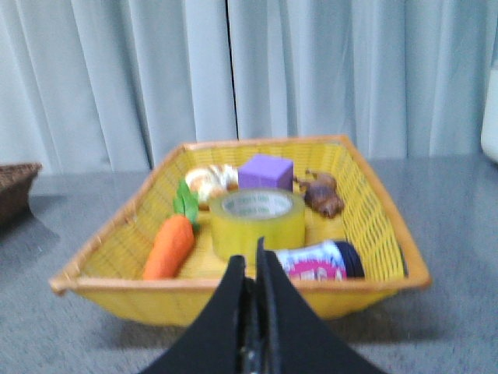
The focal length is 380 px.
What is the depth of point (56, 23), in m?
0.750
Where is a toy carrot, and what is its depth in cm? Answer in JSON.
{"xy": [175, 239], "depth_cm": 42.2}
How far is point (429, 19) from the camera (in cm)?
67.6
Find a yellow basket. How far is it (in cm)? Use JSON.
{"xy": [121, 245], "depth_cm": 39.4}
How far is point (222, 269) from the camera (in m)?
0.413
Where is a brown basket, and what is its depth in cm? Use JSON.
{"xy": [11, 183], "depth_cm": 57.1}
